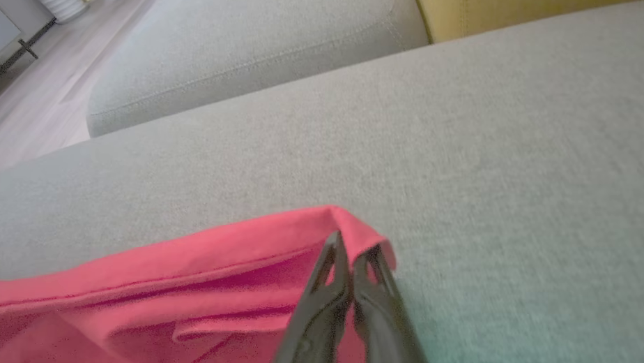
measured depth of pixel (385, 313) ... 70 mm
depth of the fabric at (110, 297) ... 140 mm
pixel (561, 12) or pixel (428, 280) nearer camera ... Pixel (428, 280)
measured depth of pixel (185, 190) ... 264 mm
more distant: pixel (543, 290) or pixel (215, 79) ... Pixel (215, 79)
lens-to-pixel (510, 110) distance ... 215 mm
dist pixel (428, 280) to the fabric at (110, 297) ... 137 mm
